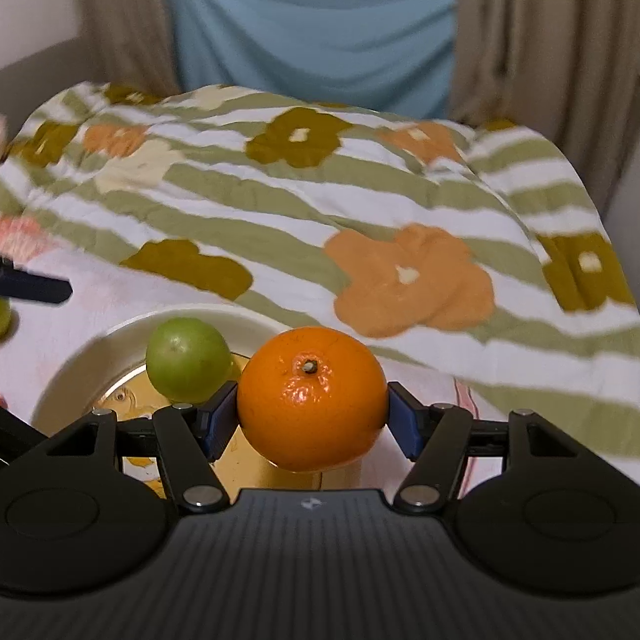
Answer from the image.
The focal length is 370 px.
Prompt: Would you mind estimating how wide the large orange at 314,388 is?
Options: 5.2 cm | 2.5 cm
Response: 5.2 cm

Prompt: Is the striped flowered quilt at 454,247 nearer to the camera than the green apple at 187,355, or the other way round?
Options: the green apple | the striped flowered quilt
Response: the green apple

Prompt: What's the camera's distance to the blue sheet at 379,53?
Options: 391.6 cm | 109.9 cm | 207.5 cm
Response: 109.9 cm

